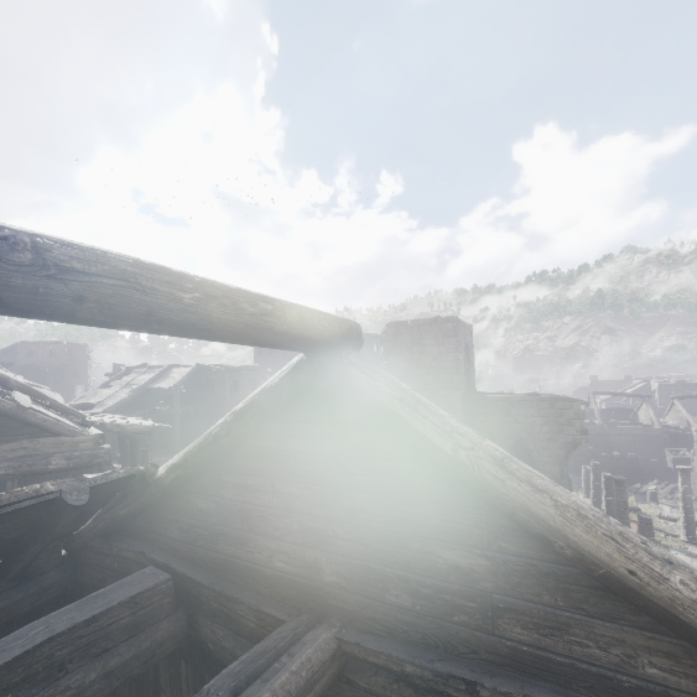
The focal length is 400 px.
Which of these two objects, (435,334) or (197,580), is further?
(435,334)

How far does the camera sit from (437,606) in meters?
3.27

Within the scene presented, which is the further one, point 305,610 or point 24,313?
point 305,610

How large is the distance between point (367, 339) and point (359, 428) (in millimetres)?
36903

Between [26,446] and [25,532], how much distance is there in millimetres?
6235

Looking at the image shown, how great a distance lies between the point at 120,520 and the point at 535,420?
21.1 m

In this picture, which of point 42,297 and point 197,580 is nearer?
point 42,297

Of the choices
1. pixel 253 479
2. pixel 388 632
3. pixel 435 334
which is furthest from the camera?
pixel 435 334

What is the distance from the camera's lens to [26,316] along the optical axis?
6.44ft

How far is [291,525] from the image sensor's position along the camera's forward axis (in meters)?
4.03

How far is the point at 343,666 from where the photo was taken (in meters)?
3.49

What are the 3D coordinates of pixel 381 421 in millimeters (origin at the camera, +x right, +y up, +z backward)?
(293, -655, -3575)

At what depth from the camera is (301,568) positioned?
393 centimetres

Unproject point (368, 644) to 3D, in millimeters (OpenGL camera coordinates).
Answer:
(159, -2473, -3371)

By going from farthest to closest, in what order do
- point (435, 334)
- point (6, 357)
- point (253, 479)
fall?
point (6, 357)
point (435, 334)
point (253, 479)

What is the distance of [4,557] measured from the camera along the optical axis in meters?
4.95

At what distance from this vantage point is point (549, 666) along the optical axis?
2.87 meters

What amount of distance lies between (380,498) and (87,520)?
4587 mm

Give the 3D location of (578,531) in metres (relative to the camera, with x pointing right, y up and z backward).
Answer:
(1.52, -1.21, -2.71)

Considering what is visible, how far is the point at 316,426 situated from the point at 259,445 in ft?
2.59

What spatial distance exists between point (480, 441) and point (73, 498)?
4.18 m

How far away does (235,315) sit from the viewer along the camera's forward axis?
2.85 m

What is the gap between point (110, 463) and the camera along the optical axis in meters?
10.5
